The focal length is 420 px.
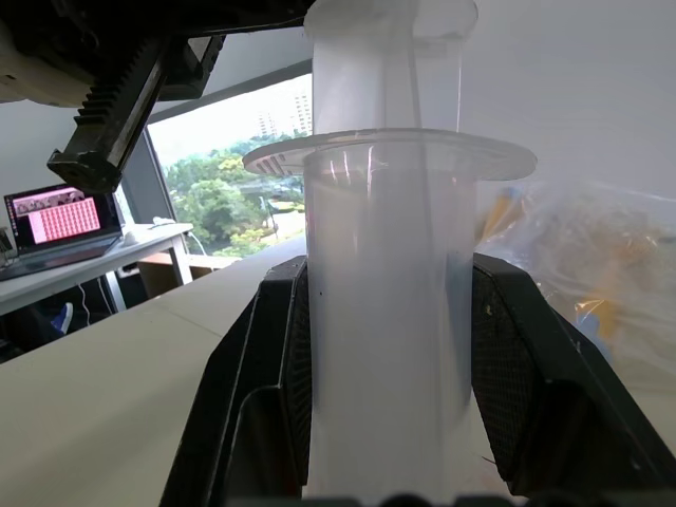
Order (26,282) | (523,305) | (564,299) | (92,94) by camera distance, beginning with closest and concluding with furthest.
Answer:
(523,305) → (92,94) → (564,299) → (26,282)

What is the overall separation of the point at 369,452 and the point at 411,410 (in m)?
0.013

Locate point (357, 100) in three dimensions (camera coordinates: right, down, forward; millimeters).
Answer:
(5, -31, 86)

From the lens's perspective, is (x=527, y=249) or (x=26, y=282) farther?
(x=26, y=282)

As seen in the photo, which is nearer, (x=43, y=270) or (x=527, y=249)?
(x=527, y=249)

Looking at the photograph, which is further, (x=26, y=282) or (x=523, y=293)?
(x=26, y=282)

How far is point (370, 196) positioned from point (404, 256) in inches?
0.49

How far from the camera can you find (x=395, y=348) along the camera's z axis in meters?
0.077

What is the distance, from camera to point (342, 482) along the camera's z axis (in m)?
0.085

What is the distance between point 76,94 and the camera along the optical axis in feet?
0.380

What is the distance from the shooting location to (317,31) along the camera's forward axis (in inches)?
3.58

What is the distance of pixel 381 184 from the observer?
0.075 metres

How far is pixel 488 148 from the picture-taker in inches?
3.00

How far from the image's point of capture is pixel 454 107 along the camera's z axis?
9.0cm

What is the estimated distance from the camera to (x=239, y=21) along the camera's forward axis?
11.2 centimetres

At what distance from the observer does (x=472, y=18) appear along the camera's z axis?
8.8 cm

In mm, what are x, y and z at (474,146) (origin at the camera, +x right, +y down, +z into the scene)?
(26, -19, 75)

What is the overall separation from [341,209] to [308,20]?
4.6 centimetres

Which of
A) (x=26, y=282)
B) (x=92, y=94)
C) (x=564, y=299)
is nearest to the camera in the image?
(x=92, y=94)

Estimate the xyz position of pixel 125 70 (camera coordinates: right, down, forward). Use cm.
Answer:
(-5.4, -4.7, 10.7)

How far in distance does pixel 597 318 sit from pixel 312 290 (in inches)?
11.68

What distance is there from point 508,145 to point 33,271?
1104 millimetres

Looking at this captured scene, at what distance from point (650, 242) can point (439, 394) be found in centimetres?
37.4
